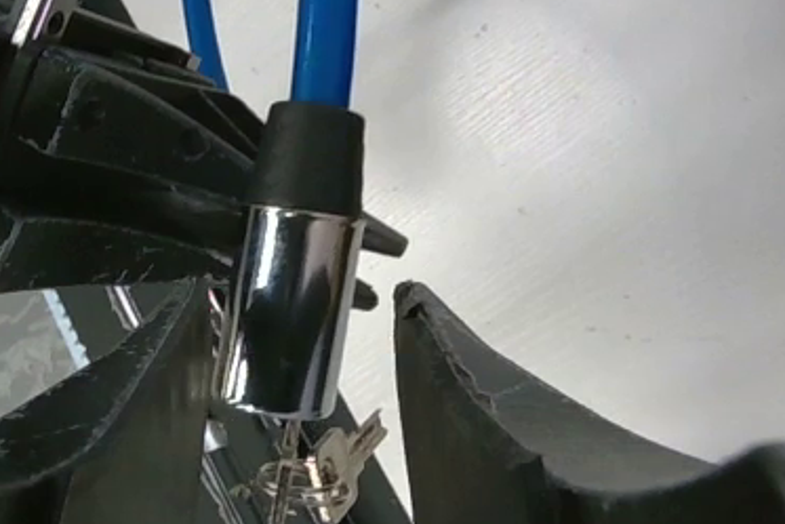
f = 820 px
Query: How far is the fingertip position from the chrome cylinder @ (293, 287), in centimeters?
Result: Estimated at 0.3 cm.
